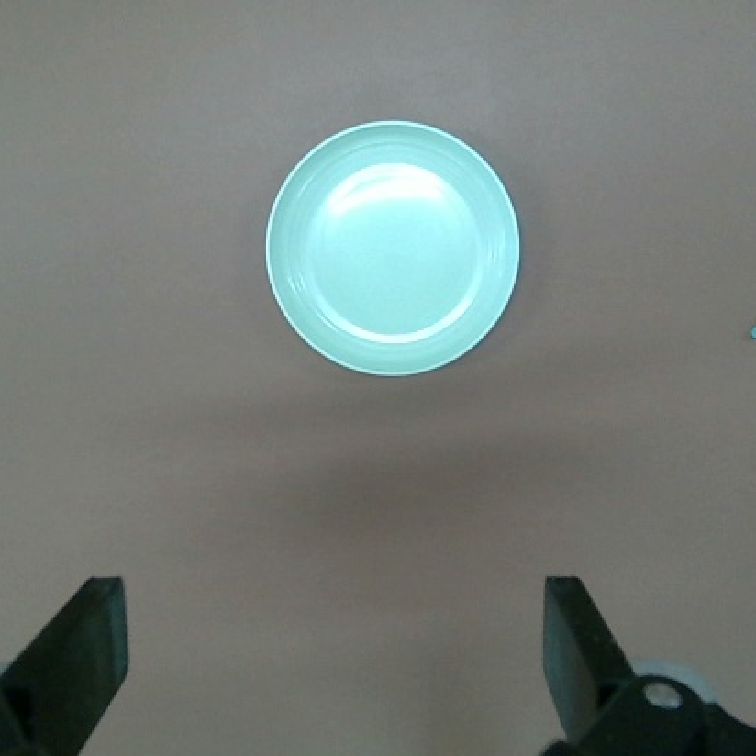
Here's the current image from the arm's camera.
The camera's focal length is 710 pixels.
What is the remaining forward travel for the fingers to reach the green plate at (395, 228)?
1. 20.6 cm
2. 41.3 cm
2. 41.3 cm
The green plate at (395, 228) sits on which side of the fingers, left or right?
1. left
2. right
2. right
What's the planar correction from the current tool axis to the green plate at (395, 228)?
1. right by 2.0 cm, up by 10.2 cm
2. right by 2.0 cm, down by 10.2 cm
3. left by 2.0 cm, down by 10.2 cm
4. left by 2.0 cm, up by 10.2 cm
1. right by 2.0 cm, up by 10.2 cm
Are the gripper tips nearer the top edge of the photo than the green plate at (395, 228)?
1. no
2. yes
1. no
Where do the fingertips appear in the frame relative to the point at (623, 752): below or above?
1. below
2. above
2. above
